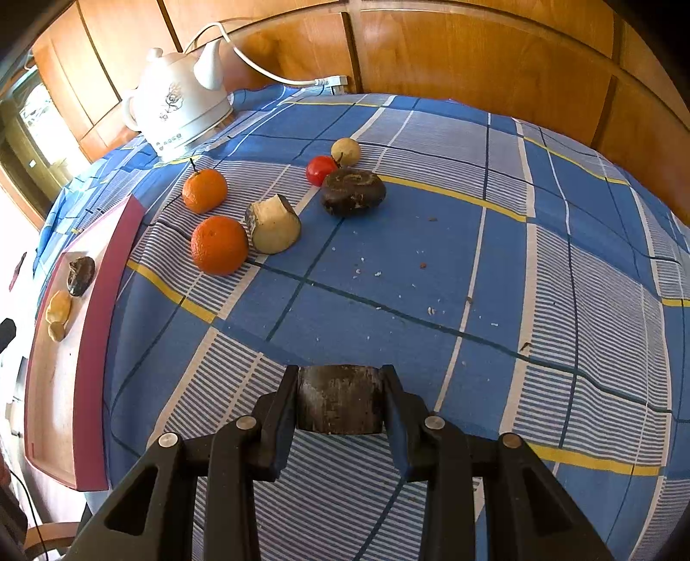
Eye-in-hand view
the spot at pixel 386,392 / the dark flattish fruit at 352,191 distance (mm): 122
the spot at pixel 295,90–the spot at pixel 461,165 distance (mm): 340
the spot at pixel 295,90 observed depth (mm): 341
